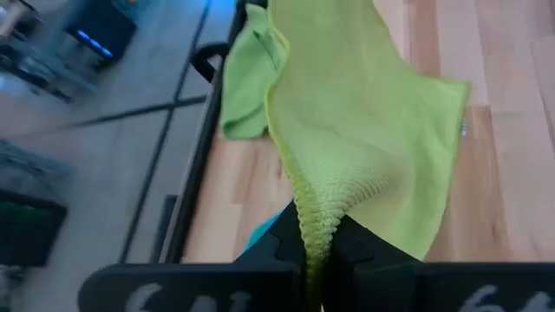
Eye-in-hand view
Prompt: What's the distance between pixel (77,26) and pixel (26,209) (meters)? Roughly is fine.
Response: 1.72 m

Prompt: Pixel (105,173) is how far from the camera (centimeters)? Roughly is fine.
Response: 222 cm

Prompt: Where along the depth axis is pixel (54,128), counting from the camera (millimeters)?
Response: 3070 mm

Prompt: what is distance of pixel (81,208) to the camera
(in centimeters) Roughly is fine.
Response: 218 cm

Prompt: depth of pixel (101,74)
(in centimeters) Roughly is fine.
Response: 305 cm

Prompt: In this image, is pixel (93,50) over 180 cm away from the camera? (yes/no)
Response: Yes

